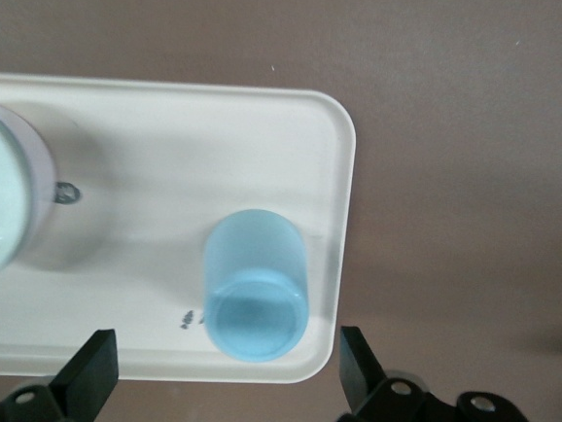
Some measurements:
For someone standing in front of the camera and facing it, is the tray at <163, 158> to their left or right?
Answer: Right.
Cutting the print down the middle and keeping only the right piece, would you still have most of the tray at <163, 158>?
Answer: No.
